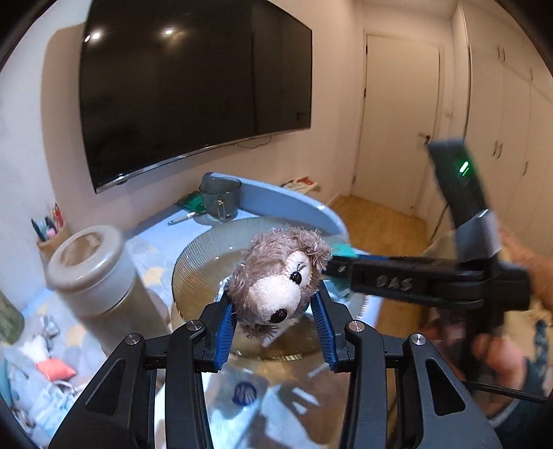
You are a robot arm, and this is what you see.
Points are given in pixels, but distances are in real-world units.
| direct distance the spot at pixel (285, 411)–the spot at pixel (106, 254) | 228mm. |
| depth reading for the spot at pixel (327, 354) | 74mm. |
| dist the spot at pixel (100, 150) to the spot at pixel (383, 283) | 448mm. |
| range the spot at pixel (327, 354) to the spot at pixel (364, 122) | 2469mm. |
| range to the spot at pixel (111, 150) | 291mm. |
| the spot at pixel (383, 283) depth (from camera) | 97mm. |
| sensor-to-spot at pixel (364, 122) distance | 1974mm. |
